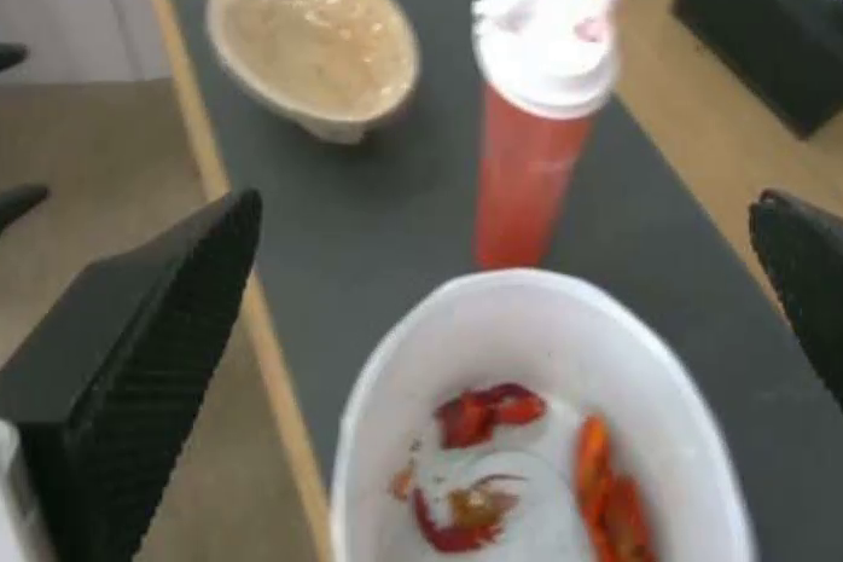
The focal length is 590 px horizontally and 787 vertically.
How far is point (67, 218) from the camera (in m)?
1.406
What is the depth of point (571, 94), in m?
0.354
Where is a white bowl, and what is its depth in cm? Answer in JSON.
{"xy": [540, 329], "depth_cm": 41.5}
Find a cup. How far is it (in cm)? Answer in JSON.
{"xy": [548, 75], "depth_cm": 34.8}
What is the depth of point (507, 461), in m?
0.427
